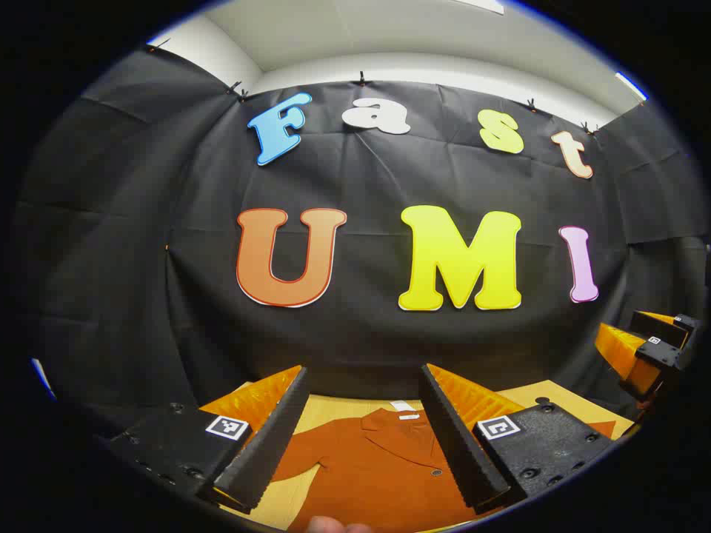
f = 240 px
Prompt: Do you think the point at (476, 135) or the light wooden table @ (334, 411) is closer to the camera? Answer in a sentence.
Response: The light wooden table @ (334, 411) is in front.

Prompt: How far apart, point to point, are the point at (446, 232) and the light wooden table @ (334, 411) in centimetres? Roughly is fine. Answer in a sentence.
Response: It's about 63 cm.

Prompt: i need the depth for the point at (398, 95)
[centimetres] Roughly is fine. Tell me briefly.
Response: Maybe 65 cm.

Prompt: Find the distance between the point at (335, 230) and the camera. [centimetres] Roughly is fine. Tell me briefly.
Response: 61 cm or so.

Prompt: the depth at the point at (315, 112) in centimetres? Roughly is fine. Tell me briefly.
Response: 66 cm or so.

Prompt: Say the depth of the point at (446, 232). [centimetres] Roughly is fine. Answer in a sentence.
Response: The point at (446, 232) sits about 57 cm away.

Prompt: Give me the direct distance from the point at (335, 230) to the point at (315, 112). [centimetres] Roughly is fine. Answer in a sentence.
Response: The distance is about 52 cm.

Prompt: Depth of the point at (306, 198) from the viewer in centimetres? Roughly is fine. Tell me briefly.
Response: Close to 63 cm.

